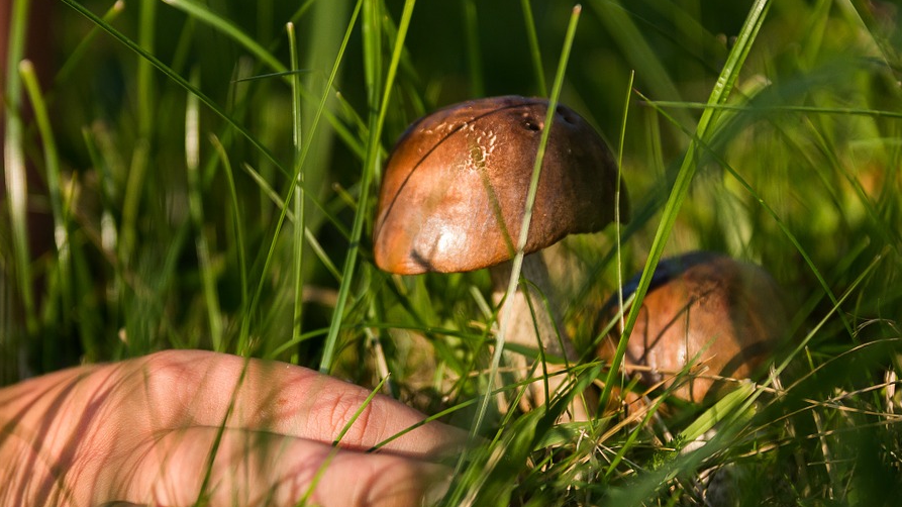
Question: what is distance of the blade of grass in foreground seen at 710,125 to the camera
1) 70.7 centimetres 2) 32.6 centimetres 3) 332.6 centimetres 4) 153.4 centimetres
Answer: 2) 32.6 centimetres

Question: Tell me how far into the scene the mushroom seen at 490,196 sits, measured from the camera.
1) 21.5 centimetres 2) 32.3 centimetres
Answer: 2) 32.3 centimetres

